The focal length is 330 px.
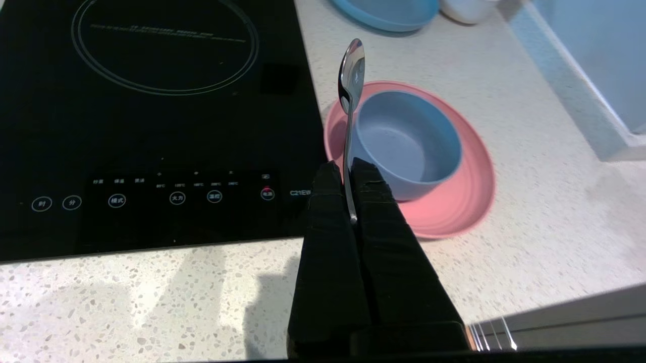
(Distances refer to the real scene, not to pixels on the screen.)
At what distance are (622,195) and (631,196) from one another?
0.017 metres

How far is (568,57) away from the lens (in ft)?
1.645

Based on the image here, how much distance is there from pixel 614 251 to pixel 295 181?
1.248 ft

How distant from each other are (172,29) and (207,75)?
3.08 inches

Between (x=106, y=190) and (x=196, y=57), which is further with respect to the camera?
(x=196, y=57)

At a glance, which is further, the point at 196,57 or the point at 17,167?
the point at 196,57

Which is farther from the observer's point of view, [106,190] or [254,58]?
[254,58]

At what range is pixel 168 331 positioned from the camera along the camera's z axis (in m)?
0.233

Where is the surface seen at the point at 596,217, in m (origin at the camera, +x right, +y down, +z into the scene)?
(0.337, 0.037, 0.398)

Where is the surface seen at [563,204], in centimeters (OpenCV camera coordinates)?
(29.4, 2.1, 39.5)

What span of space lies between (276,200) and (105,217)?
13.6 centimetres

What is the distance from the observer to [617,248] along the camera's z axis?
0.382 meters

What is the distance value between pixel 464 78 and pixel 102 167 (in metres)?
0.463

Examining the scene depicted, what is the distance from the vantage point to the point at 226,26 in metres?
0.396

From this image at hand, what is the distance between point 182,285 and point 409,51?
16.76 inches

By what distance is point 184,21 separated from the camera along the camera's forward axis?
383 mm

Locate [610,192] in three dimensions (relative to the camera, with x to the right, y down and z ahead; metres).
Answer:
(0.380, 0.006, 0.427)

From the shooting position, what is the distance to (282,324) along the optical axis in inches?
9.97

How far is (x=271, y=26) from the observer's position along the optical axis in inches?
16.32

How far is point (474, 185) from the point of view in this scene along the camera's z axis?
364 millimetres

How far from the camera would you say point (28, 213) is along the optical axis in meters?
0.247
